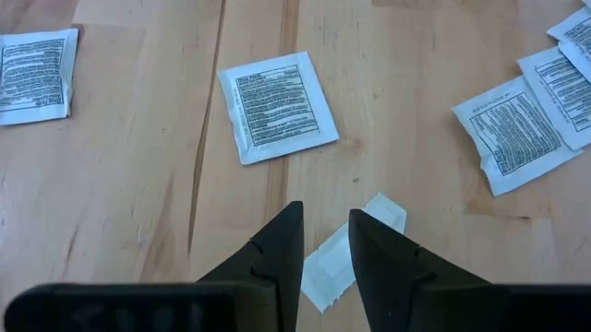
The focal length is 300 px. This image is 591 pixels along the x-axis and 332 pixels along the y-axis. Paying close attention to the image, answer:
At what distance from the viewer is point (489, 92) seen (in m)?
0.160

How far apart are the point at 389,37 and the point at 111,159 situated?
0.539ft

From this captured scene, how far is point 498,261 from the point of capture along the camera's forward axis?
13.9cm

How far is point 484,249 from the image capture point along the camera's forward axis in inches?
5.54

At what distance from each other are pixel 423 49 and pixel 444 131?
0.166 ft

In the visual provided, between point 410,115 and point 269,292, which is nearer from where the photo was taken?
point 269,292

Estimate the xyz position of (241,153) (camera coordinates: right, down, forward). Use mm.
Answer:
(-28, -8, 151)

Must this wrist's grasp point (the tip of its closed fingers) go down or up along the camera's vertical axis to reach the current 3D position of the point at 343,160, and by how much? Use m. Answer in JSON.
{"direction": "up", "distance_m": 0.023}

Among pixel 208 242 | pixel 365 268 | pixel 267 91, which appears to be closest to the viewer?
pixel 365 268

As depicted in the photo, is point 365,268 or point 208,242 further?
point 208,242

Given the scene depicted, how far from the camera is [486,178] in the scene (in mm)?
150

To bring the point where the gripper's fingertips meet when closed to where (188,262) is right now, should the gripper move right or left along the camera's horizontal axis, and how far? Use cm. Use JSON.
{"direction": "left", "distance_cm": 6.1}

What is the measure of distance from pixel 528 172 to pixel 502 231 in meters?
0.034

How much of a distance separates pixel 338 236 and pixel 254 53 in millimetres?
109

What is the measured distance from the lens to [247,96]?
0.159 meters

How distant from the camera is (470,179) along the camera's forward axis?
0.150 m

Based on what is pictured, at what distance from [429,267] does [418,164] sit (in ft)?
0.315

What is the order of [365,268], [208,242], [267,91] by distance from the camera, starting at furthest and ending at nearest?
[267,91] → [208,242] → [365,268]

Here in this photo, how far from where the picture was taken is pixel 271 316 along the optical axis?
0.060 metres

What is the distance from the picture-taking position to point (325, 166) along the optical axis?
0.150 metres

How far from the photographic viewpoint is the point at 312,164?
0.495ft

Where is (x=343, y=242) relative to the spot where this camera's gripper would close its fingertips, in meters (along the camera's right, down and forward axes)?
(0.011, 0.016, 0.031)

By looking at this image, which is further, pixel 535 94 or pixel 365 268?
pixel 535 94

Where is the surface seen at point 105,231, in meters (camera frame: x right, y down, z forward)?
(-0.091, 0.030, 0.140)

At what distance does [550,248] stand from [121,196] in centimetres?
20.8

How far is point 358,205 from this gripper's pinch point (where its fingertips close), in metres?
0.041

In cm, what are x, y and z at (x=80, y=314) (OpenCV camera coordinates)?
(-2.7, 1.8, 3.6)
